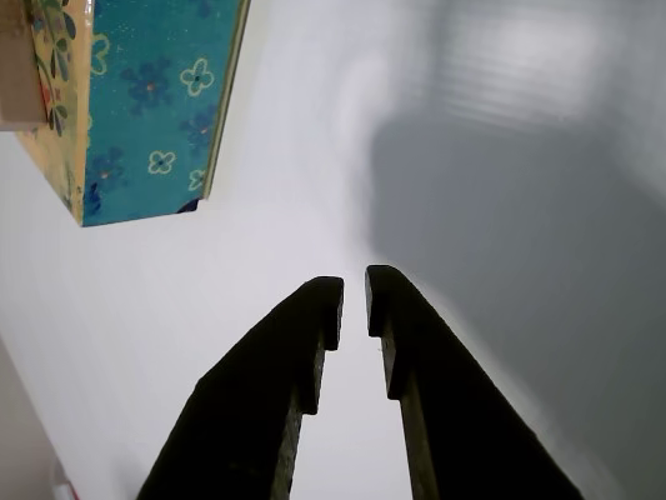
> Find the box. Give the pixel, then the depth in centimeters.
158,78, 18 cm
> Camera-to-point at 18,75 range? Round it.
19 cm
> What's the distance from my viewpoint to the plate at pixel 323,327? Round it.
Not in view
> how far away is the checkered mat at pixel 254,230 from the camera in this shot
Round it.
Not in this picture
